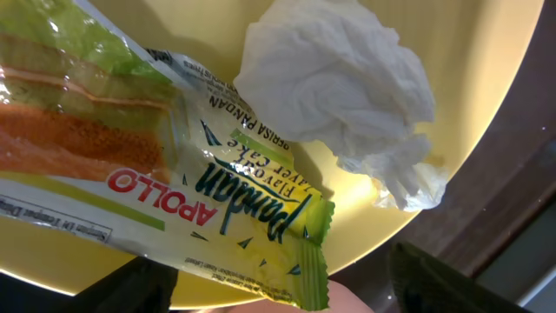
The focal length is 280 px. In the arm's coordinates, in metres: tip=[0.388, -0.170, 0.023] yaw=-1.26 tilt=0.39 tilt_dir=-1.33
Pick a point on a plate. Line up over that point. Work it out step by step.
Plate: at (467, 35)
Going straight down, the gripper lands at: (277, 257)
Error right in the image ≈ 0.081 m
Error up in the image ≈ 0.066 m
Image right, in the arm's axes = (cos(yaw), sin(yaw)) = (cos(-1.26), sin(-1.26)) = (0.306, -0.952)
Image up, in the arm's axes = (-sin(yaw), cos(yaw)) = (0.952, 0.306)
Move = error right * image right + error up * image up = 0.081 * (0.306, -0.952) + 0.066 * (0.952, 0.306) = (0.088, -0.057) m
New position = tip + move = (0.388, -0.170) + (0.088, -0.057) = (0.476, -0.227) m
Distance to move = sqrt(0.088^2 + (-0.057)^2) = 0.105 m
Already lined up (within 0.02 m)? 0.105 >= 0.02, so no
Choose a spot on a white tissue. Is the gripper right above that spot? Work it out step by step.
White tissue: at (331, 83)
Going straight down, the gripper lands at: (277, 257)
Error right in the image ≈ 0.013 m
Error up in the image ≈ 0.058 m
Image right, in the arm's axes = (cos(yaw), sin(yaw)) = (cos(-1.26), sin(-1.26)) = (0.306, -0.952)
Image up, in the arm's axes = (-sin(yaw), cos(yaw)) = (0.952, 0.306)
Move = error right * image right + error up * image up = 0.013 * (0.306, -0.952) + 0.058 * (0.952, 0.306) = (0.059, 0.005) m
New position = tip + move = (0.388, -0.170) + (0.059, 0.005) = (0.447, -0.165) m
Distance to move = sqrt(0.059^2 + 0.005^2) = 0.059 m
Lined up (within 0.02 m)? 0.059 >= 0.02, so no
